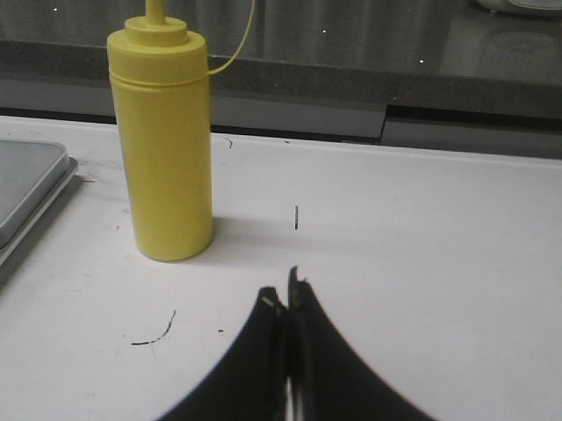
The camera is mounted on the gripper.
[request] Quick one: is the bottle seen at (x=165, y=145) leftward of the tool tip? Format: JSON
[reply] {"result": true}
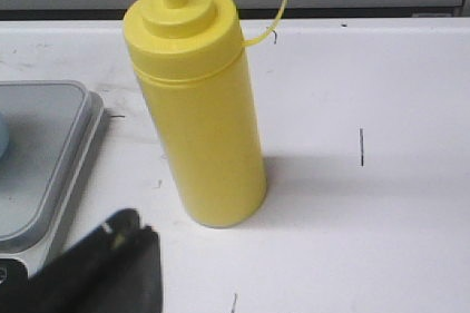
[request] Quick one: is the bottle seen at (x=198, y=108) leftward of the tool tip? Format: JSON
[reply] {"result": true}
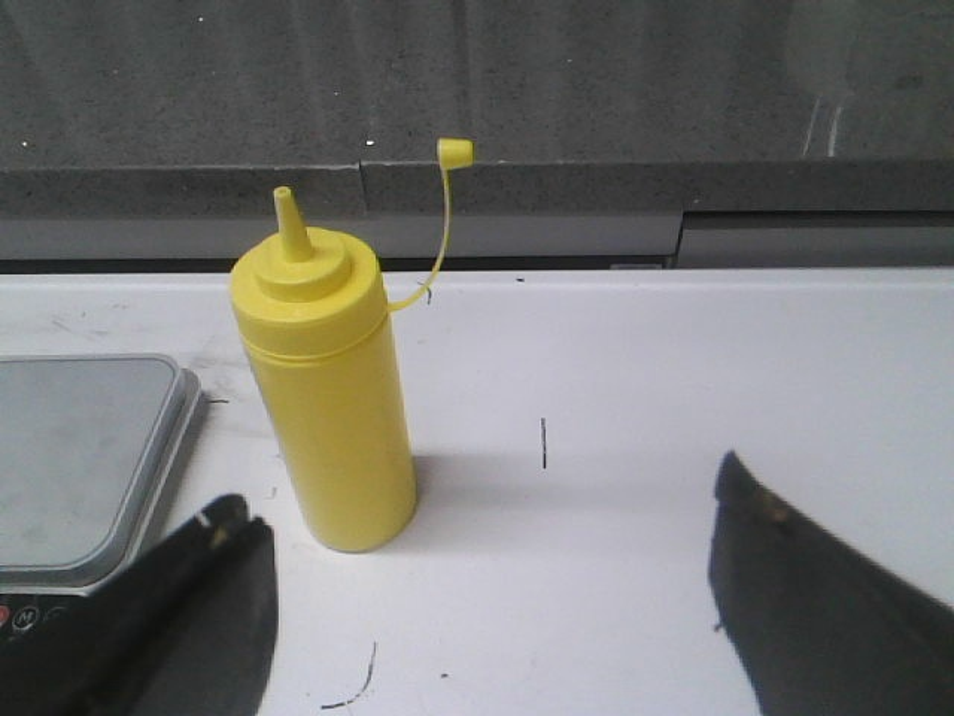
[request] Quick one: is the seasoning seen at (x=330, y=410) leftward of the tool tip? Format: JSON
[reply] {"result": true}
